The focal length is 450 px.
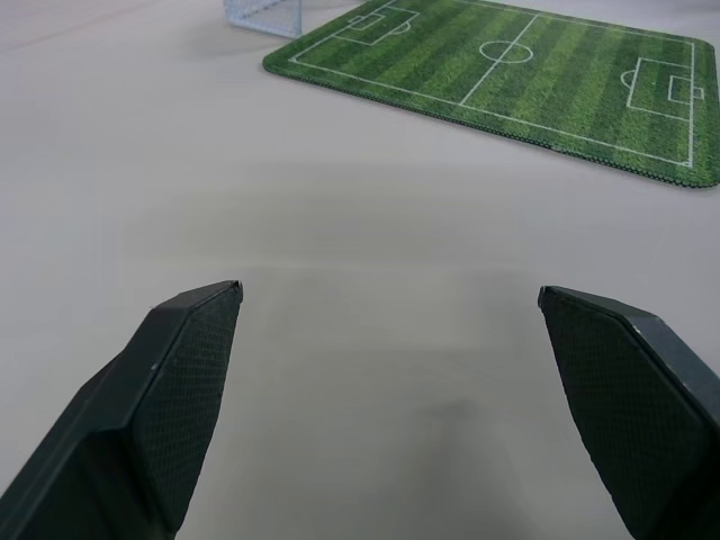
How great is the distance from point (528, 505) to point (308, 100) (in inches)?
8.03

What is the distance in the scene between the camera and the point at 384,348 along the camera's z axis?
4.75 inches

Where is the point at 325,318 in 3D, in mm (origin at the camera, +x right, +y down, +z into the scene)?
(-10, 14, 127)

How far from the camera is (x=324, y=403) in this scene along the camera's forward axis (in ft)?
0.356

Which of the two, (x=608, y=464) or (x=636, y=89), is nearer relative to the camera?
(x=608, y=464)

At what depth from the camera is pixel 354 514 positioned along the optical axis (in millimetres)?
91

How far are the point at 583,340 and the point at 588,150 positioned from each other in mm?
141

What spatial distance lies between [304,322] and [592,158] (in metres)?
0.147

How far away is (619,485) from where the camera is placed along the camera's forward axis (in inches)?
2.80

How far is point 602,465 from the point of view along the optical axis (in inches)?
2.98

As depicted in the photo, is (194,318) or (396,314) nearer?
(194,318)

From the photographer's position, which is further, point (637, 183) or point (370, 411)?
point (637, 183)

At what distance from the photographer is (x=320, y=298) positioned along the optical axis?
0.436 feet

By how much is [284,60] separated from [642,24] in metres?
0.267

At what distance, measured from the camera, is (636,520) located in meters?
0.067

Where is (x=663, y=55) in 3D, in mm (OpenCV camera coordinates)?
(192, -137, 276)

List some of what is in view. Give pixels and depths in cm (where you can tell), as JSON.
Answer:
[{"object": "goal", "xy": [264, 15]}, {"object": "mat", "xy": [507, 78], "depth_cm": 24.5}]

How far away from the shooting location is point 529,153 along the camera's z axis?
19.5cm
